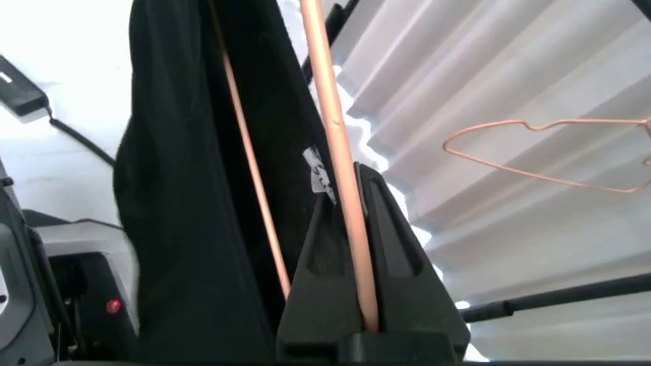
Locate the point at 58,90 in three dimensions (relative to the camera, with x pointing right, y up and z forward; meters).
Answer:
(-0.884, 0.308, 1.077)

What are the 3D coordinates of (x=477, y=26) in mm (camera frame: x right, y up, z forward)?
(523, 530, 1097)

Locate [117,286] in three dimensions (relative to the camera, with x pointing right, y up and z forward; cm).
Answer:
(-47.4, -23.7, 74.5)

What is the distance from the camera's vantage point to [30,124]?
0.99 m

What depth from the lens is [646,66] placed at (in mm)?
790

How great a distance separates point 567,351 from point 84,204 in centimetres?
162.7

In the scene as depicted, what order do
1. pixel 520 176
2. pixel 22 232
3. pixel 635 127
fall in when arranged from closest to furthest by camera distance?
pixel 22 232, pixel 635 127, pixel 520 176

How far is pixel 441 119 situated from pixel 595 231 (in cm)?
62.6

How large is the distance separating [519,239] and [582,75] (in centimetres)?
56.2

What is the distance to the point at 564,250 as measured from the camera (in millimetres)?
1038

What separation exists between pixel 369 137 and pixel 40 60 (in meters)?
1.32

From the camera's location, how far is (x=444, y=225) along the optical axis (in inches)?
56.40

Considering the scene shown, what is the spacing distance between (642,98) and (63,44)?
1.79 m

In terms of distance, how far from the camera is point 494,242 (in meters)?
1.23

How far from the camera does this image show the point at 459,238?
1.34m

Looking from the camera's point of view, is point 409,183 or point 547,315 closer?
point 547,315

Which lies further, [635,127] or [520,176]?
[520,176]

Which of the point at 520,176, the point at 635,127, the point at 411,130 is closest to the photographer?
the point at 635,127

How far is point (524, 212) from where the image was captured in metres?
1.11

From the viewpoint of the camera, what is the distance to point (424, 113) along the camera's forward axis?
1.37 metres

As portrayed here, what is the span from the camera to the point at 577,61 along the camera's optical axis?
0.90 m

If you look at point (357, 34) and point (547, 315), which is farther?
point (357, 34)

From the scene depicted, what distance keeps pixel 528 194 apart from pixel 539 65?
41.4 cm
